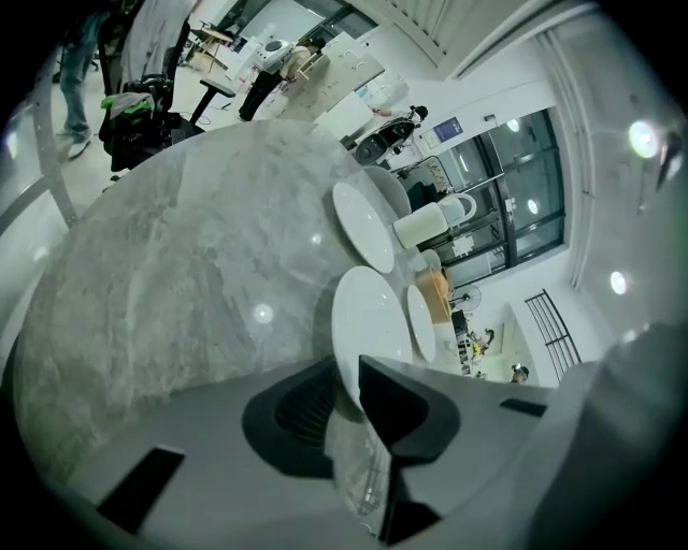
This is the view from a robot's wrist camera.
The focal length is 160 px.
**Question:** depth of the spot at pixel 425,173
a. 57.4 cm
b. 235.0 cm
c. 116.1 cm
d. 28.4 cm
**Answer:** b. 235.0 cm

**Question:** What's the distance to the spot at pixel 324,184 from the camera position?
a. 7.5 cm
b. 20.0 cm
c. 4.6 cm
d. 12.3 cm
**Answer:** b. 20.0 cm

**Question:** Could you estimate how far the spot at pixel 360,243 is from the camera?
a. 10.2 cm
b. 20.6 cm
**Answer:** b. 20.6 cm

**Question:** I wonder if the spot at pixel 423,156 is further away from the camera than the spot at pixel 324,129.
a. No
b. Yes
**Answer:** b. Yes

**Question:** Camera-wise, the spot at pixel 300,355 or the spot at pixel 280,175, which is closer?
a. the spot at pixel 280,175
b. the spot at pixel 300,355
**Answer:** b. the spot at pixel 300,355

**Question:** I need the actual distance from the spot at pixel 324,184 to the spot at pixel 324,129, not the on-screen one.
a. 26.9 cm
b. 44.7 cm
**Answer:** a. 26.9 cm

